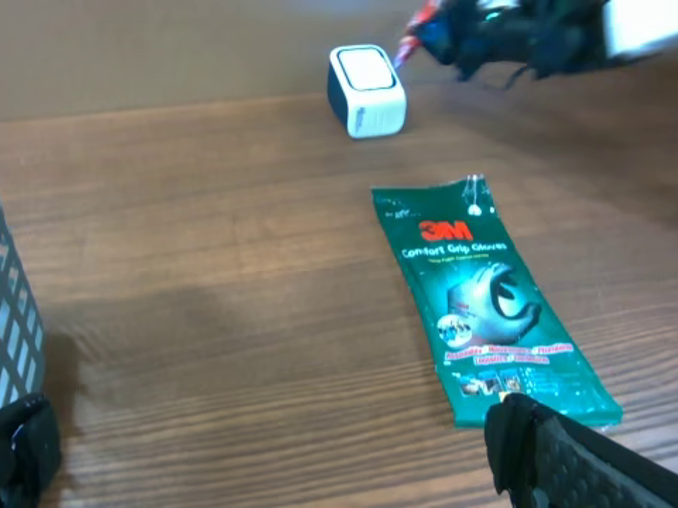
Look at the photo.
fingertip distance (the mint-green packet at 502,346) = 36cm.
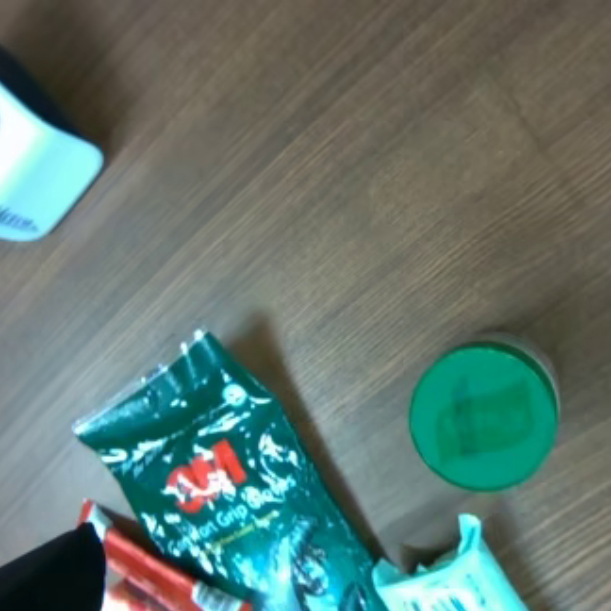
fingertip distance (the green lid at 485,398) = 18cm.
